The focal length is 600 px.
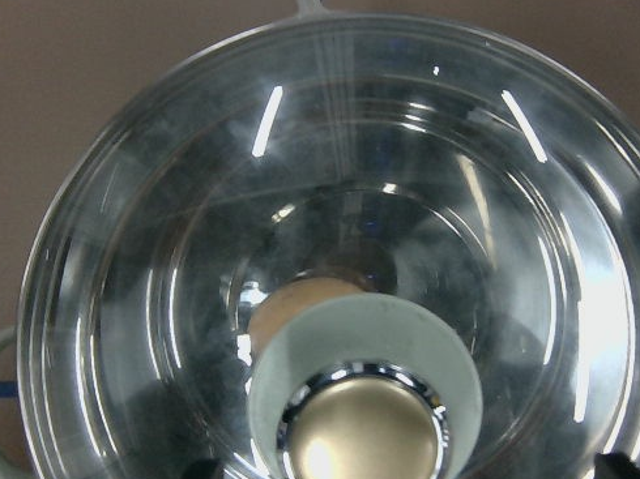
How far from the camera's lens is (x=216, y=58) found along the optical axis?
207 millimetres

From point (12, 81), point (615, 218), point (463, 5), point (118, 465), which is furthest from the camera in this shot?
point (12, 81)

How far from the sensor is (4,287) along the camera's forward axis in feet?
1.153

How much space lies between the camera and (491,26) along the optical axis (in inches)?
12.39

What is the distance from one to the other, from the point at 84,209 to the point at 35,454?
3.41 inches

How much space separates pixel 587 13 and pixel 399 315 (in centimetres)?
24.2

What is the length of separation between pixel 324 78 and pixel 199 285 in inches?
4.21

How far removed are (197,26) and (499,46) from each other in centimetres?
18.9

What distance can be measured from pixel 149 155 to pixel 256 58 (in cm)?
5.2

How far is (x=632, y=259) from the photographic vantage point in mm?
207

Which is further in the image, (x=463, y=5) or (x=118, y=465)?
(x=463, y=5)

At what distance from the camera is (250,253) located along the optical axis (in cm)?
27.5

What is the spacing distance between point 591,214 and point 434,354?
0.333 feet

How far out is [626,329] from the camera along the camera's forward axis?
8.50 inches

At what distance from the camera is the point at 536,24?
1.025 feet

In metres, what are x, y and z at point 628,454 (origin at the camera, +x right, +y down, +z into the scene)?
(0.113, 0.079, 0.214)

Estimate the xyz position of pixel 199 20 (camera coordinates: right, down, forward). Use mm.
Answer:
(-64, -117, 327)

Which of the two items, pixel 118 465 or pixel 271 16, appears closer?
pixel 118 465

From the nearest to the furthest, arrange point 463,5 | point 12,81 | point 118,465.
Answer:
point 118,465 → point 463,5 → point 12,81

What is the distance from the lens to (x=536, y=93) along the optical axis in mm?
199

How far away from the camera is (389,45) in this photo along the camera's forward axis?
20.3cm

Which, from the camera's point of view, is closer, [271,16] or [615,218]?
[615,218]

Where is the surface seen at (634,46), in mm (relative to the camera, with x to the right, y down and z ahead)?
(166, -103, 309)
